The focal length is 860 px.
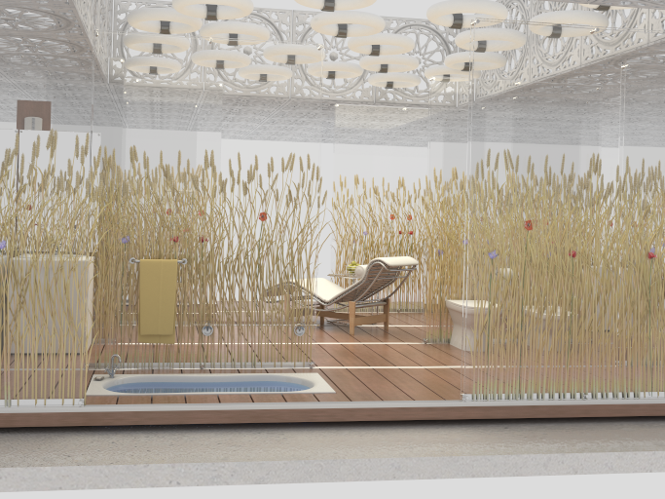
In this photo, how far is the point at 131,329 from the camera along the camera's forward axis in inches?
263

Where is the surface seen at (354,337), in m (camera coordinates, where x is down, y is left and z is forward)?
(0.89, -0.22, 8.76)

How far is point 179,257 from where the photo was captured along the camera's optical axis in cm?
673

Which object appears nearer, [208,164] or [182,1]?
[208,164]

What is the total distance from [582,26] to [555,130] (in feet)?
2.45

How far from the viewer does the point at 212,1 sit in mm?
7193

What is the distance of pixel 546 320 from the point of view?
19.7 feet

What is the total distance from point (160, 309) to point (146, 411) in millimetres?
1257

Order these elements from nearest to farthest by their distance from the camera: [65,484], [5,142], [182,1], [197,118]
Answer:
[65,484] < [5,142] < [197,118] < [182,1]

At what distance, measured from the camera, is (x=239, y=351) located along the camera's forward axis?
22.5 feet

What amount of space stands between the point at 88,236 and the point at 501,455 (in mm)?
2869

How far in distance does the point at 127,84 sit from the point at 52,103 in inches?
53.1

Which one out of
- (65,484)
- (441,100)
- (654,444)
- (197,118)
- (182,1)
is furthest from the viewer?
(441,100)

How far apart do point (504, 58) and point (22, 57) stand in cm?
315

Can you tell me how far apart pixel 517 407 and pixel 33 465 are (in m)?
3.17

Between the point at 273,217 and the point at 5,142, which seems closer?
the point at 5,142

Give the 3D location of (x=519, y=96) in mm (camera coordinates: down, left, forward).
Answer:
(-1045, -1281, 5898)

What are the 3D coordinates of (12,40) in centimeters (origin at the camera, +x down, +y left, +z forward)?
(-128, 197, 523)

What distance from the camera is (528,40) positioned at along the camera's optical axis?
5.89 metres

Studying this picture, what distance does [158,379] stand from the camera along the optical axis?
21.3 feet

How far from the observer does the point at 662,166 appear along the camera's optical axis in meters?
6.13

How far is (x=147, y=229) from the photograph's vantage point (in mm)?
6674

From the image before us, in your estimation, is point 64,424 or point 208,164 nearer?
point 64,424
